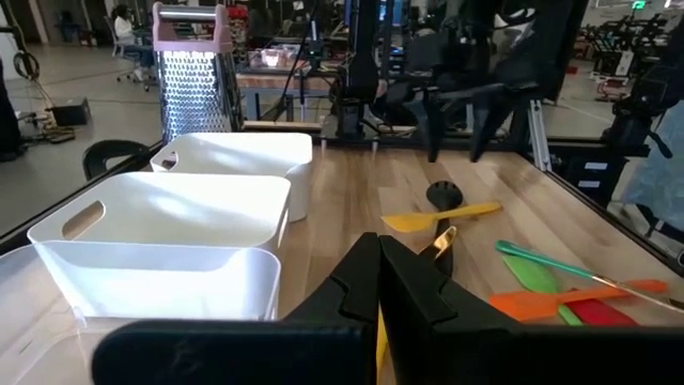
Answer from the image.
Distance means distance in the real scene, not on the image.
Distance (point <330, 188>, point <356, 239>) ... 14.5 cm
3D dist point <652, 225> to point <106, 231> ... 339.4 cm
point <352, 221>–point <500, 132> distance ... 52.2 cm
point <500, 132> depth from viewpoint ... 78.9 cm
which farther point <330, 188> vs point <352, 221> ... point <330, 188>
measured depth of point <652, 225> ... 257.3 cm
